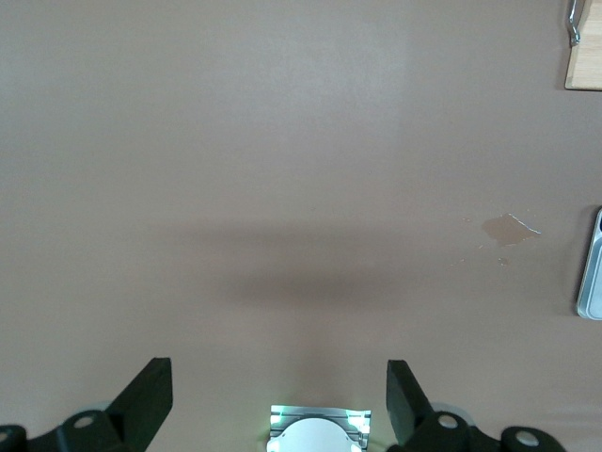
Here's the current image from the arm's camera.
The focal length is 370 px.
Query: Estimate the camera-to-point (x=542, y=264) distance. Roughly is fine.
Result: 633 mm
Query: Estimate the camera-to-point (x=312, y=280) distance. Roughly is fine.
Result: 642 mm
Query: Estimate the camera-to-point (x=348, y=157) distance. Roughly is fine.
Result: 592 mm
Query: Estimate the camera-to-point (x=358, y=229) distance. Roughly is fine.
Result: 620 mm
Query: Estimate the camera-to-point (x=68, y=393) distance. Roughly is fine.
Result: 702 mm
